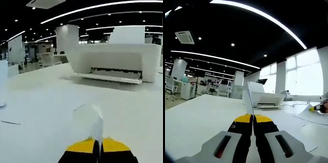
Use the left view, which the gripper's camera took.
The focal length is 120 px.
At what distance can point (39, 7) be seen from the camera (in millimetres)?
3222

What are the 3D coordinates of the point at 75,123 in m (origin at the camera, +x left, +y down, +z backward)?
(0.012, 0.077, -0.211)

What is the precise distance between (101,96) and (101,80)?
16.9cm

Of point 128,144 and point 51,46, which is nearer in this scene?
point 128,144

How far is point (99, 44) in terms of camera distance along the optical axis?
431 millimetres

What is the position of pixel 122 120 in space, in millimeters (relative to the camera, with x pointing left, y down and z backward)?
(-74, 73, -202)

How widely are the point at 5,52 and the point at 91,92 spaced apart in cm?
635.0

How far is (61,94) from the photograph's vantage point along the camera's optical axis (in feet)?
1.188

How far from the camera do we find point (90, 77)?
46.2 centimetres

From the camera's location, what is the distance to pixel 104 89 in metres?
0.382

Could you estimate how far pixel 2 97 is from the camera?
0.365 meters

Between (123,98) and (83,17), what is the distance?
5951mm

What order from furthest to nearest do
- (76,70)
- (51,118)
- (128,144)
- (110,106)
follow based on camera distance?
(76,70), (110,106), (51,118), (128,144)

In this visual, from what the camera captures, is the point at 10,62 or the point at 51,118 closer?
the point at 51,118

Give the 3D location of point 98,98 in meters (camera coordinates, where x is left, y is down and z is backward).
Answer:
(-0.044, 0.045, -0.316)

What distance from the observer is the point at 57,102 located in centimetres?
30.6

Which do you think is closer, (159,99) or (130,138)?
(130,138)

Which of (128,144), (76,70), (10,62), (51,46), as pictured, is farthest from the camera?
(51,46)

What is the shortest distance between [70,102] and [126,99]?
0.147 meters

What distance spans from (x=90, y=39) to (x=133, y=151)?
580.8 centimetres

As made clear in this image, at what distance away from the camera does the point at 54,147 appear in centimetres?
15.2

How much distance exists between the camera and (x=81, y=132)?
183 millimetres

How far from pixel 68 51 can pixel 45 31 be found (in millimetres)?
5640
